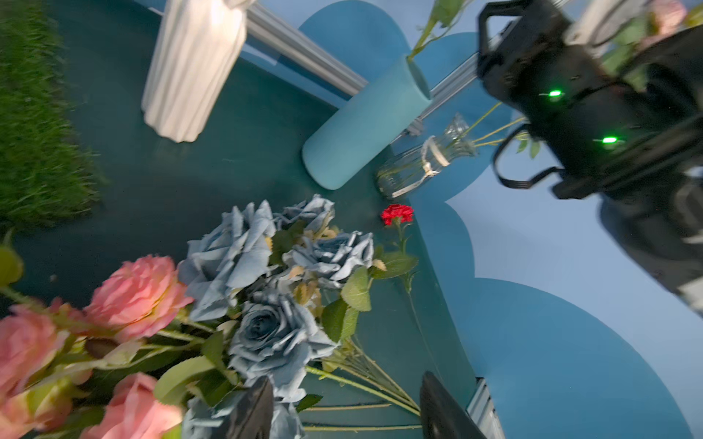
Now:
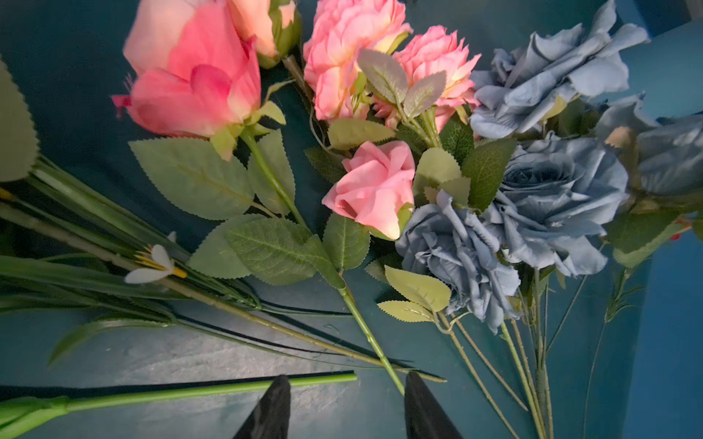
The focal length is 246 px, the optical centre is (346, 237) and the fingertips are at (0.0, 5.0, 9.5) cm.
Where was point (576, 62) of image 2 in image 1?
[230, 266]
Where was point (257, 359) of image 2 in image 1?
out of view
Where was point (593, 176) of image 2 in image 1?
[291, 315]
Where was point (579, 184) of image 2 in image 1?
[287, 322]
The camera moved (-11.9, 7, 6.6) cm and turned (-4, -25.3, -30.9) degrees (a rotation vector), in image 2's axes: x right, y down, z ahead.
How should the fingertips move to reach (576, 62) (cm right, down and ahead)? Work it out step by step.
Match in image 1: (230, 266)
Lens distortion: small
Corrected for the turn = (230, 266) rotated by (4, 25.3, 30.9) degrees = (347, 217)
Disparity in x = 347 − 576 = -229 px
Pixels from centre = 347 − 346 = 1 px
Depth = (focal length × move right − pixels from centre × move ahead) ÷ disparity = (246 × (-11.9) − 1 × 6.6) ÷ (-229) = (-2927.4 − 6.6) ÷ (-229) = -2934 ÷ (-229) = 12.8 cm
Right of the camera ≈ 11.9 cm
Down from the camera ≈ -8.5 cm
From the fingertips = (right, down, depth) − fingertips = (11.9, -8.5, 12.8) − (0.0, 5.0, 9.5) = (11.9, -13.5, 3.3) cm
Would closing now pinch that exact spot? no
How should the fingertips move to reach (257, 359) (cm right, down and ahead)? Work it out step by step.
Match in image 1: out of view, so can't triangulate
Estimated depth ≈ 16.7 cm
Right of the camera ≈ -6.0 cm
Down from the camera ≈ 7.7 cm
From the fingertips = (right, down, depth) − fingertips = (-6.0, 7.7, 16.7) − (0.0, 5.0, 9.5) = (-6.0, 2.7, 7.2) cm
Would closing now pinch that exact spot? no
